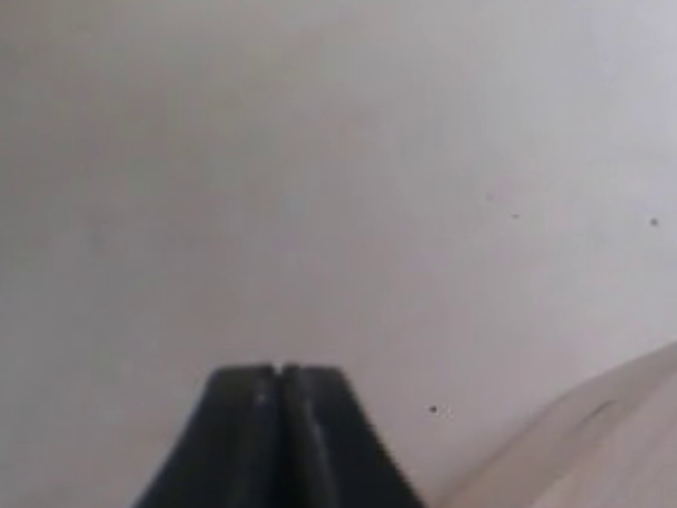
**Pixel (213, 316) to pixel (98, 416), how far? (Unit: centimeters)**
4.3

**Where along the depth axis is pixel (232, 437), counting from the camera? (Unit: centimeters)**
10.0

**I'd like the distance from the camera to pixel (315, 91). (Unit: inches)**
14.6

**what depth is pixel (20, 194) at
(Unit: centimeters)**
33.3

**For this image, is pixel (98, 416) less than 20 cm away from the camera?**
no

